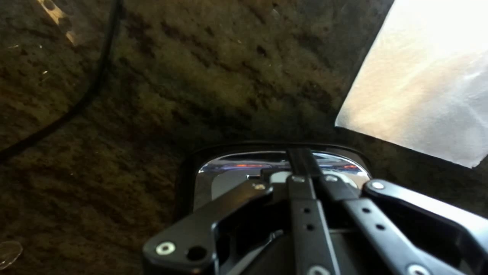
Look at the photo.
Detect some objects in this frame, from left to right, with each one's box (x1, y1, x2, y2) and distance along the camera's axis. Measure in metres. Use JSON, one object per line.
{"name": "black cable", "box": [0, 0, 121, 163], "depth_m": 0.232}
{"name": "clear plastic piece", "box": [0, 241, 23, 270], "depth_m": 0.319}
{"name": "white paper sheet", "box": [336, 0, 488, 168], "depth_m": 0.232}

